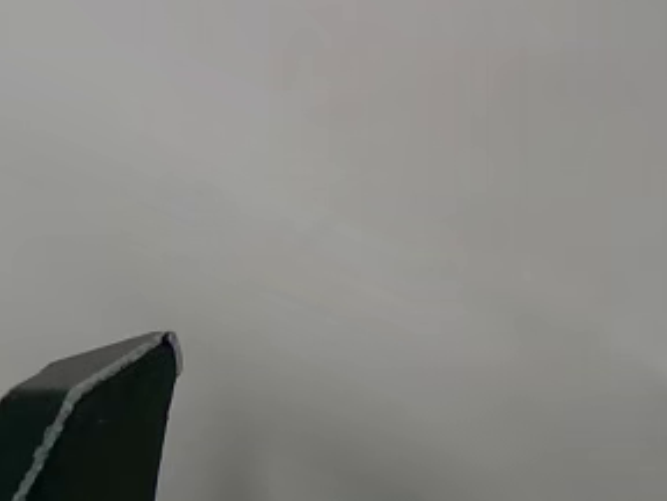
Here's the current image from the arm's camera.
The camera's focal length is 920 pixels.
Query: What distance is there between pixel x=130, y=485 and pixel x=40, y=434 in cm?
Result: Around 1.7 cm, point to point.
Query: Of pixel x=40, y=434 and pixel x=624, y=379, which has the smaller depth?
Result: Pixel x=40, y=434 is closer.
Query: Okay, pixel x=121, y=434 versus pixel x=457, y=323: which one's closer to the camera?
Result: Pixel x=121, y=434, it seems.
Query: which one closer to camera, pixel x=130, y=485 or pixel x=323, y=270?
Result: Pixel x=130, y=485, by the look of it.
